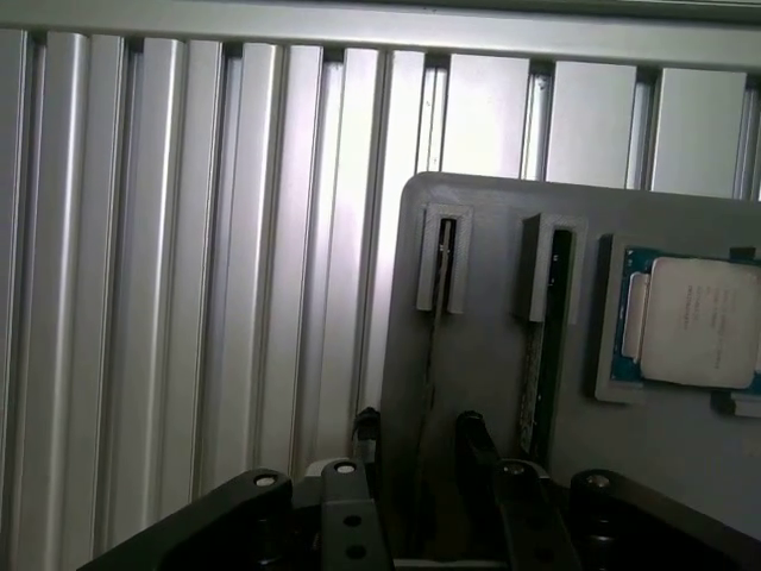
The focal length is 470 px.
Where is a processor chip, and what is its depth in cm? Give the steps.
Position in the image: (702, 332)
Edges: (695, 384), (709, 259)
Size in the image = sqrt((709 - 695)**2 + (384 - 259)**2) = 126 px
True size ~ 4.2 cm
Distance from the camera = focal length * true size / size in the image = 470 * 4.2 / 126 = 15.7 cm
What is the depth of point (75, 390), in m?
0.186
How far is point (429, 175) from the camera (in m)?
0.172
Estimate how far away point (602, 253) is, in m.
0.165
